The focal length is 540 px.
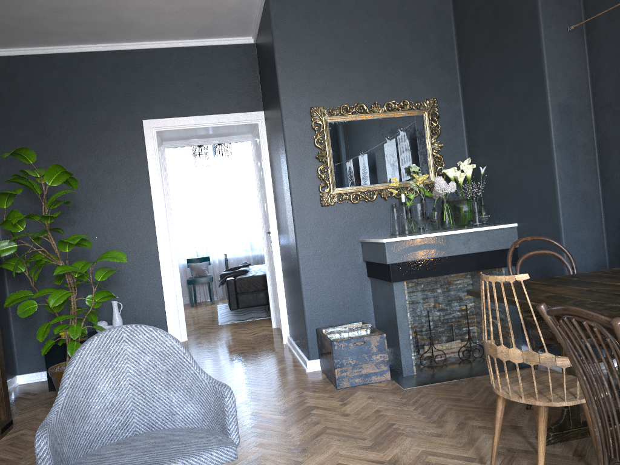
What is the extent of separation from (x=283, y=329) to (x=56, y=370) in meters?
2.08

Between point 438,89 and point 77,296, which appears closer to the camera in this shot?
point 438,89

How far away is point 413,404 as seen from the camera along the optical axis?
3.18m

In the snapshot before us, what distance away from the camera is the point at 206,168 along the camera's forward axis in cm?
958

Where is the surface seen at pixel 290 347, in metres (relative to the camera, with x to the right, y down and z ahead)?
(-0.18, 0.99, 5.00)

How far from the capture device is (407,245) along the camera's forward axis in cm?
368

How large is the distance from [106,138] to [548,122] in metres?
3.76

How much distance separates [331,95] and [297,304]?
1.71 meters

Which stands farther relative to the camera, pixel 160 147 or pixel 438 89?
pixel 160 147

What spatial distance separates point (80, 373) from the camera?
1.92 m

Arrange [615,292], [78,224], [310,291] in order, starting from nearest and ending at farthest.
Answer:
[615,292], [310,291], [78,224]

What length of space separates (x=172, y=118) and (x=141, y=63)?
0.58 metres

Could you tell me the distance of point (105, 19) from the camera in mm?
4415

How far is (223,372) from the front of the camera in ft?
14.5

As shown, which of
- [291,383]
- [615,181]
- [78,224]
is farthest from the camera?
[78,224]

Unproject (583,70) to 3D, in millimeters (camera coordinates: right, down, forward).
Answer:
(1714, -1067, 3358)

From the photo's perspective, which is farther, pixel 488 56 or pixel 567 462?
pixel 488 56

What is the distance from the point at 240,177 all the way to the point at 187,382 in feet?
25.9

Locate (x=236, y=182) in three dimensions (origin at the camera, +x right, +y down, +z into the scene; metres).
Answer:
(-1.33, -1.06, 9.71)

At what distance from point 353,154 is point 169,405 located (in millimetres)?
2666

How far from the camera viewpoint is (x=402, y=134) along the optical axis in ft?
14.0

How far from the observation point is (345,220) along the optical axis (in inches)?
166

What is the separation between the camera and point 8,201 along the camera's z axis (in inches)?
153
